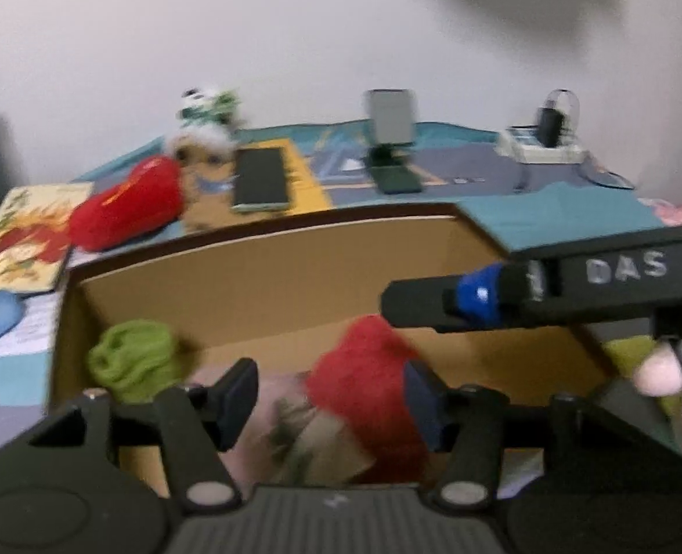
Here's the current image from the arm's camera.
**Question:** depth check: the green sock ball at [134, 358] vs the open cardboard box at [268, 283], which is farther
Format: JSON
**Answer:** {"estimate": "open cardboard box"}

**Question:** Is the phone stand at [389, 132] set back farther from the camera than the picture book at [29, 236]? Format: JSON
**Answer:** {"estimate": true}

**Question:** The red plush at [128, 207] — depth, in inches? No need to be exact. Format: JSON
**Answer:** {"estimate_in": 17}

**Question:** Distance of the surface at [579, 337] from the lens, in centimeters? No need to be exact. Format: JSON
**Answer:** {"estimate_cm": 25}

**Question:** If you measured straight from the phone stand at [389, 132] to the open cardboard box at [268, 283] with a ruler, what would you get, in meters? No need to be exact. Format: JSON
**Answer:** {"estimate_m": 0.33}

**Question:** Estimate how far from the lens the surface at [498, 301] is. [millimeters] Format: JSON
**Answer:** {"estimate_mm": 127}

